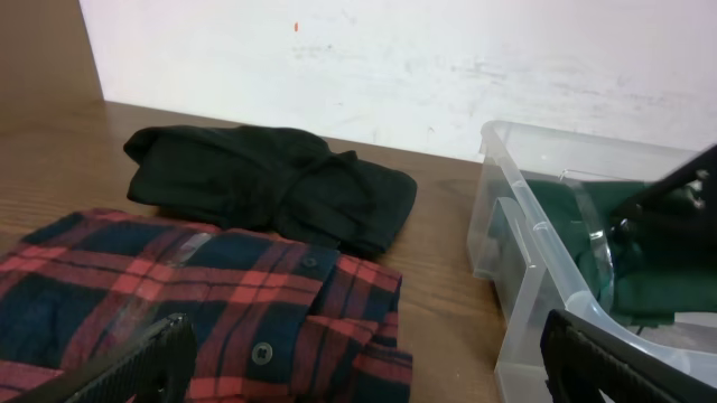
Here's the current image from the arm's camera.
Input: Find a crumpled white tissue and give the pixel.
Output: Not in view.
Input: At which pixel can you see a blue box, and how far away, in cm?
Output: No blue box in this image.
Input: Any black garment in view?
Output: Yes.
